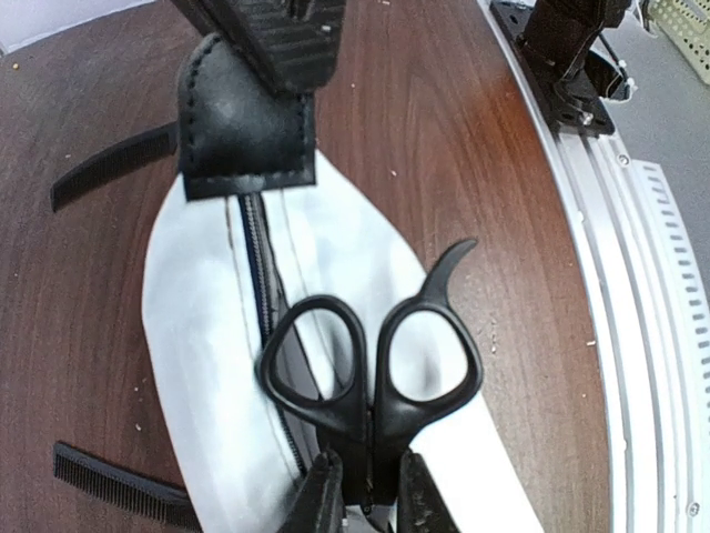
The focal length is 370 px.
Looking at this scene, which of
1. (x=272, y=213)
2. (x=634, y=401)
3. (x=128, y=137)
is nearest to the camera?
(x=272, y=213)

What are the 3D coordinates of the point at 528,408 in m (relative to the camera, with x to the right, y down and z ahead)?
(0.092, 0.073, 0.187)

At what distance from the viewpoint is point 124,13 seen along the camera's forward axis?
311 mm

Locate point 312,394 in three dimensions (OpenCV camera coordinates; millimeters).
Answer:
(-13, 29, 89)

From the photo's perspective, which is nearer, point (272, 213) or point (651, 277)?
point (272, 213)

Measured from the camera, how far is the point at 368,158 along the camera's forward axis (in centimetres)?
23.8

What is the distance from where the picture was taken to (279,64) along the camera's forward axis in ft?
0.213

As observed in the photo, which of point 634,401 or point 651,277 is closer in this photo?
point 634,401

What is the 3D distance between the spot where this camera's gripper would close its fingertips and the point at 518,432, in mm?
127

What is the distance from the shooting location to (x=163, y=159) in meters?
0.233

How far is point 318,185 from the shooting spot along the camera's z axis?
0.088m

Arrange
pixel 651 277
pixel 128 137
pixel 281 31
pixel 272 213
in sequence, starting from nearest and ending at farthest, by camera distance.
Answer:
pixel 281 31, pixel 272 213, pixel 651 277, pixel 128 137

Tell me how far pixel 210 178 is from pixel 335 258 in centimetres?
3.6

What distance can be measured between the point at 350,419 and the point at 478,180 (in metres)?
0.197

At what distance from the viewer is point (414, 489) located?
0.074 metres

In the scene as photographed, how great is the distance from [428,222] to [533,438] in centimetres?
14.1

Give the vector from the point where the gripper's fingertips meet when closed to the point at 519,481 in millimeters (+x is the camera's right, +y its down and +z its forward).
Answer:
(84, 59, 79)

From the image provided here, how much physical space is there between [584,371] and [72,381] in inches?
12.35

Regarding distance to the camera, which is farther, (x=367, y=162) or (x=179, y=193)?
(x=367, y=162)

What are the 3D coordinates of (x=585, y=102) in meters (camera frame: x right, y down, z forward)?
(0.189, -0.150, 0.259)

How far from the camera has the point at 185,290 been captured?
7.7 cm

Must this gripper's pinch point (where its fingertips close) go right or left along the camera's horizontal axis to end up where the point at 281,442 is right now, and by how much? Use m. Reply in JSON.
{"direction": "left", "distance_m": 0.022}

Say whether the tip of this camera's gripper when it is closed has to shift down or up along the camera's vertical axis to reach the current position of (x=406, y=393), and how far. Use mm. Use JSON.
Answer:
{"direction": "up", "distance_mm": 23}

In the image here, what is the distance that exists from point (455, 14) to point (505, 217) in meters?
0.246

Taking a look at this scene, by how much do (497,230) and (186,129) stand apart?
0.198m

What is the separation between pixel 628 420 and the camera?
184 mm

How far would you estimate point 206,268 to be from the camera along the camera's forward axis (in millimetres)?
78
